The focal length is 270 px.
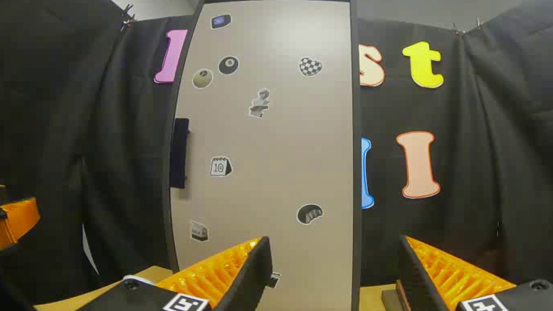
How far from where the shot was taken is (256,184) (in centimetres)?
46.4

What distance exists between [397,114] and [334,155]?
68.5 centimetres

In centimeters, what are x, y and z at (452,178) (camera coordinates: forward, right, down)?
(81.1, 65.8, 11.7)

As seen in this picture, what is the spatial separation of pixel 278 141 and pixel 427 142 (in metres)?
0.742

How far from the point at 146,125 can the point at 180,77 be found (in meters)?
0.646

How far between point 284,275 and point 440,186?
766 mm

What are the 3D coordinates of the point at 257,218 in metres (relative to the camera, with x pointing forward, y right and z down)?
(0.460, -0.038, 0.129)

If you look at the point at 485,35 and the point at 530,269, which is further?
the point at 485,35

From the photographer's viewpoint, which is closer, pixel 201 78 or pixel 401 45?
pixel 201 78

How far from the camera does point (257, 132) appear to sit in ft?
1.549

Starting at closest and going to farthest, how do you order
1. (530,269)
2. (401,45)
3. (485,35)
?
(530,269)
(485,35)
(401,45)

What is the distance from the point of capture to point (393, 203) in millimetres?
959

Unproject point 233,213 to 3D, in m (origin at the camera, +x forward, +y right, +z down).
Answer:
(0.467, -0.083, 0.122)

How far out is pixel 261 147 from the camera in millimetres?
468

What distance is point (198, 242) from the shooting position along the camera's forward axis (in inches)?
18.62

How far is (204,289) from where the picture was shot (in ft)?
0.316

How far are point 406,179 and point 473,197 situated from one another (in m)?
0.294

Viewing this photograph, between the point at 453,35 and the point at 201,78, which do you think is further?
the point at 453,35

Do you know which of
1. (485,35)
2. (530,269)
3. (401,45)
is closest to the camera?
(530,269)

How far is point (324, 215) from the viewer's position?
44.0 cm

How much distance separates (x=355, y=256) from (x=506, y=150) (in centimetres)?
67.0

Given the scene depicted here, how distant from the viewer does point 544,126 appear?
44.4cm

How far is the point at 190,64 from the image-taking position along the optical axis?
0.508m
